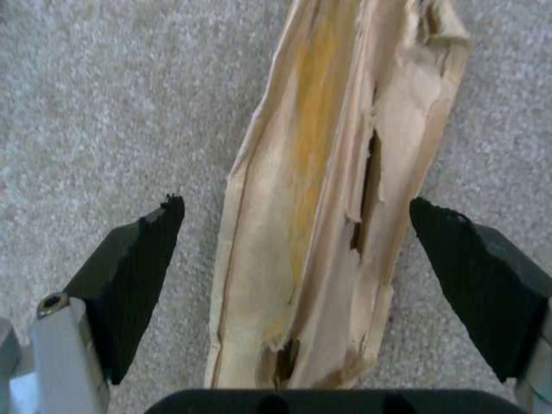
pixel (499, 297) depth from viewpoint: 0.080 m.
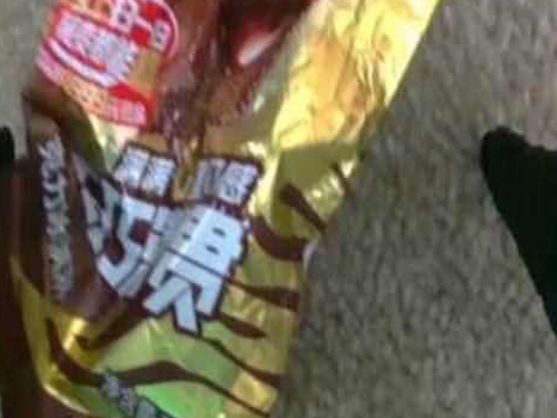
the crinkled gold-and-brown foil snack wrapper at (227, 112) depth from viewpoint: 0.101 m.
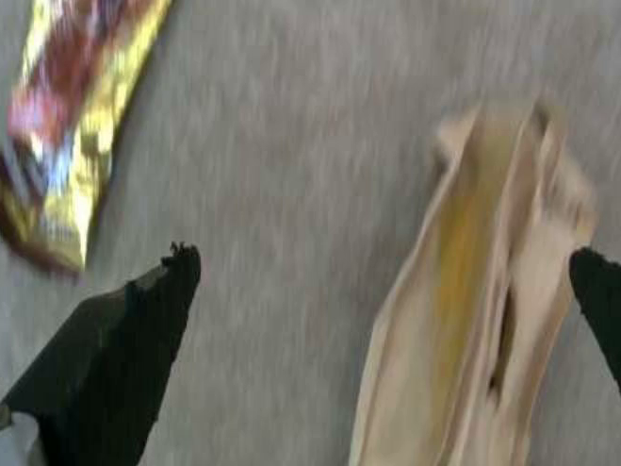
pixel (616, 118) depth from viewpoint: 0.231 m.
